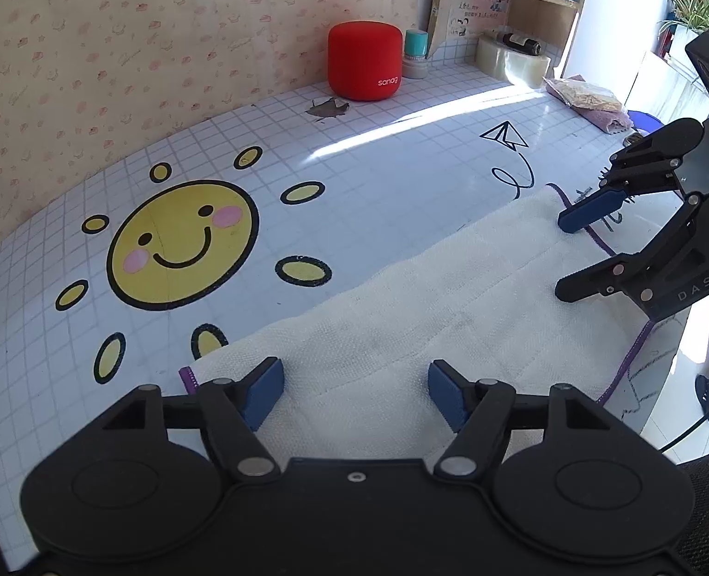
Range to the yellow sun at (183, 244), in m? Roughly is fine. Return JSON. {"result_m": 0.21}
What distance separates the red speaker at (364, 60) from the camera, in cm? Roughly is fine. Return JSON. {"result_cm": 28}
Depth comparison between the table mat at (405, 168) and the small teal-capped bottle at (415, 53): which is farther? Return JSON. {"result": "small teal-capped bottle"}
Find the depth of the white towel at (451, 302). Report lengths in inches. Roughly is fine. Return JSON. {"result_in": 7}
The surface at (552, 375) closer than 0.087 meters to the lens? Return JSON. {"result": false}
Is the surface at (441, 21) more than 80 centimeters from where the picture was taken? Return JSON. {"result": false}
